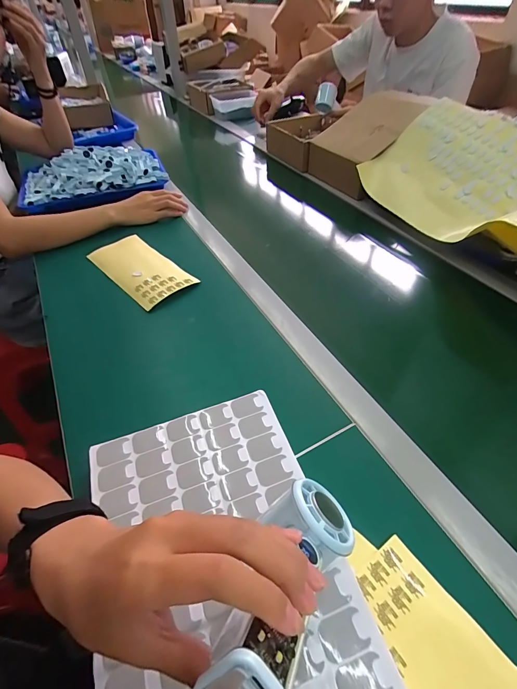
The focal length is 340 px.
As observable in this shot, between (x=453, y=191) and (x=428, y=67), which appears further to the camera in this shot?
(x=428, y=67)

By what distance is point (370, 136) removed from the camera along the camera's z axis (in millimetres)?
763

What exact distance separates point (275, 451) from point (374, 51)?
4.761 ft

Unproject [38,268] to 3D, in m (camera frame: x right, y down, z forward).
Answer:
(-0.403, -0.138, 0.614)

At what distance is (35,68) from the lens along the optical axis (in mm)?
754

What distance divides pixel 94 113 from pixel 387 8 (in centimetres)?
94.0

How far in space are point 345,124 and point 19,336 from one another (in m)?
0.946

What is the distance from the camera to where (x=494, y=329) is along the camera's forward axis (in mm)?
653

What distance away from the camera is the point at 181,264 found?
23.99 inches

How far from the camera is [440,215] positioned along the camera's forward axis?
0.609m

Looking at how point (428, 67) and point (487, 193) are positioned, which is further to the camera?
point (428, 67)

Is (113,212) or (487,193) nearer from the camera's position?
(487,193)

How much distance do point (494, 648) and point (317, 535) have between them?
174mm

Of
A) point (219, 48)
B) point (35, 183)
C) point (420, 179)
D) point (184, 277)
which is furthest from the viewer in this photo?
point (219, 48)

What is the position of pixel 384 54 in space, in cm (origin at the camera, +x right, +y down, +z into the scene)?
(43.3, -99.6, 115.3)

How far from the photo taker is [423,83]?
1.085 metres

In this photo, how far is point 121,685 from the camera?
23.1 cm

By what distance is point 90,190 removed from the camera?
2.416ft

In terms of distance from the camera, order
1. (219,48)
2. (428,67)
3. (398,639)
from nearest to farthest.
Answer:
(398,639)
(428,67)
(219,48)

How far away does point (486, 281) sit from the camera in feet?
1.905

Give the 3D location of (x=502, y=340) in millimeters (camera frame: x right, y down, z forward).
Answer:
(470, -9, 648)

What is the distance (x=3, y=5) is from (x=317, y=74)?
3.287ft

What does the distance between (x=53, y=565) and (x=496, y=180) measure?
0.772 m
